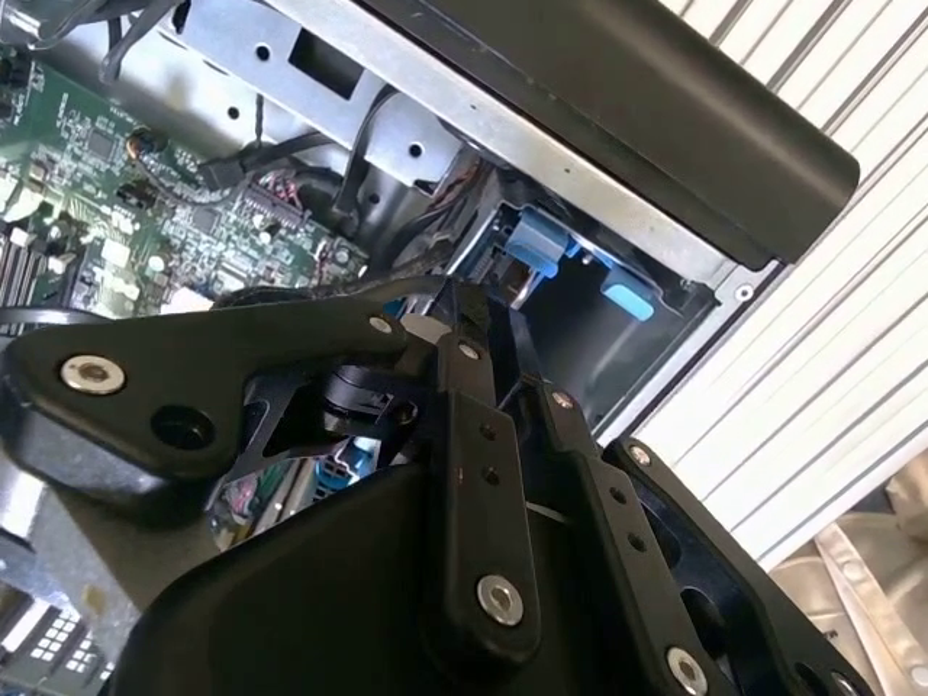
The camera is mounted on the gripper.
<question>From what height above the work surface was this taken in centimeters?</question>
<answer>31.3</answer>
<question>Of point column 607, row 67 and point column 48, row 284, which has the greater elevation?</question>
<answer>point column 607, row 67</answer>
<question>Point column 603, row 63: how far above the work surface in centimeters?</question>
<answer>16.4</answer>
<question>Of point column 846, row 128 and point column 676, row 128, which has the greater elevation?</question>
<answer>point column 676, row 128</answer>
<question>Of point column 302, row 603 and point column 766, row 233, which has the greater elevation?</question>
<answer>point column 302, row 603</answer>
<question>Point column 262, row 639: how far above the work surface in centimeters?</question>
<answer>27.7</answer>
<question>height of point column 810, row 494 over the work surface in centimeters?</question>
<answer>0.0</answer>
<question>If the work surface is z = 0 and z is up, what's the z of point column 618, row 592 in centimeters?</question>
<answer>26.4</answer>
